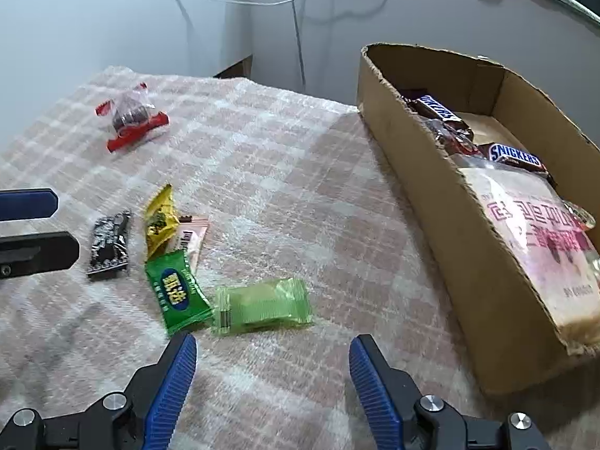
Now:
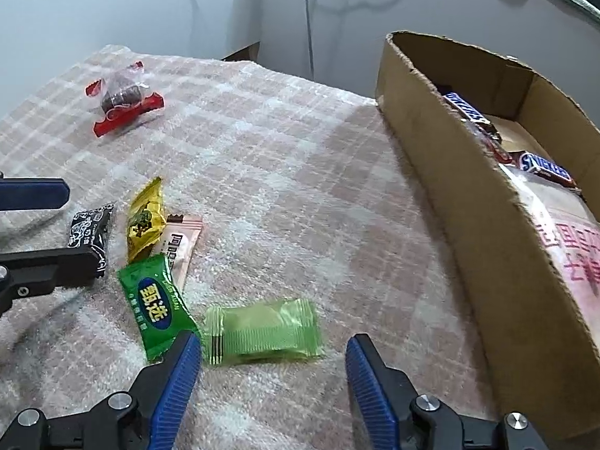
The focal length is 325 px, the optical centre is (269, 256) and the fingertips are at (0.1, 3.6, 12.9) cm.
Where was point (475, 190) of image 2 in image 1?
[436, 185]
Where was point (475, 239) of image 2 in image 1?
[441, 226]
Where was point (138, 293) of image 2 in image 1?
[161, 282]
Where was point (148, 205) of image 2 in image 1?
[162, 208]
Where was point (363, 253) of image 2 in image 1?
[346, 239]
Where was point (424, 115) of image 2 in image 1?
[394, 120]
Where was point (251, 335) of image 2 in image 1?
[253, 308]
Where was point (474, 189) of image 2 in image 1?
[435, 184]
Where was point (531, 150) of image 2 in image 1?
[502, 141]
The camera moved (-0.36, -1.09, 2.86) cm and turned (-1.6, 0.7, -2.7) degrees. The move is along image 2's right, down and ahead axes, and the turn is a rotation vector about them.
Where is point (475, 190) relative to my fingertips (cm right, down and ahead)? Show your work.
Same point in image 1: (436, 185)
Lens distortion: too large to triangulate
Depth by eye ~ 11.0 cm
Right of the camera ~ 8.3 cm
Down from the camera ~ -2.7 cm
From the fingertips = (right, down, depth) - fingertips = (8.3, -2.7, 11.0) - (0.1, 3.6, 12.9) = (8.2, -6.3, -1.9) cm
Between the fingers? no
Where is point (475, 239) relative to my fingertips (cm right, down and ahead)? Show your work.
Same point in image 1: (441, 226)
Lens distortion: too large to triangulate
Depth by eye ~ 11.8 cm
Right of the camera ~ 8.7 cm
Down from the camera ~ -0.7 cm
From the fingertips = (right, down, depth) - fingertips = (8.7, -0.7, 11.8) - (0.1, 3.6, 12.9) = (8.6, -4.3, -1.1) cm
Between the fingers? no
